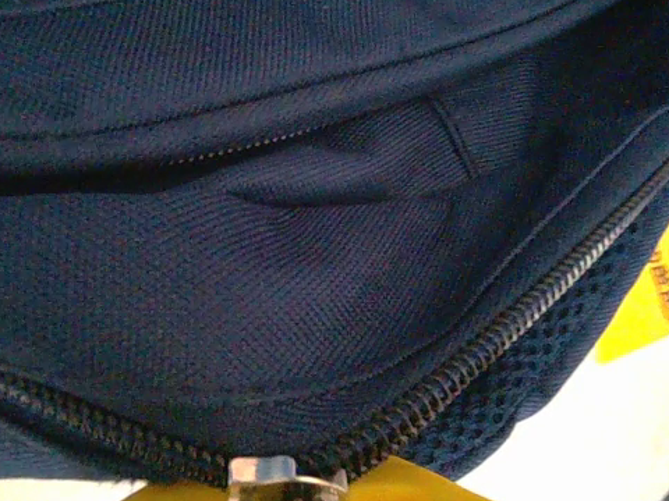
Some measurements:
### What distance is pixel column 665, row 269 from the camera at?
Estimated at 35.2cm.

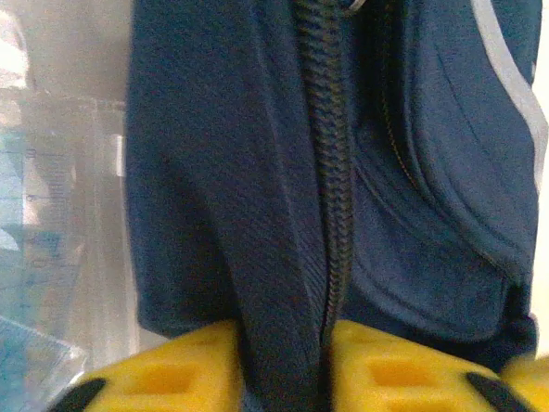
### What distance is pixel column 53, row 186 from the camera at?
Estimated at 8.9cm.

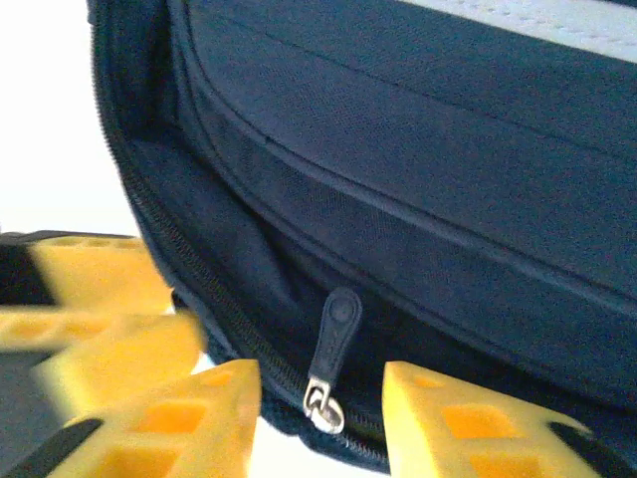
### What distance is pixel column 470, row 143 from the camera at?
Estimated at 10.2cm.

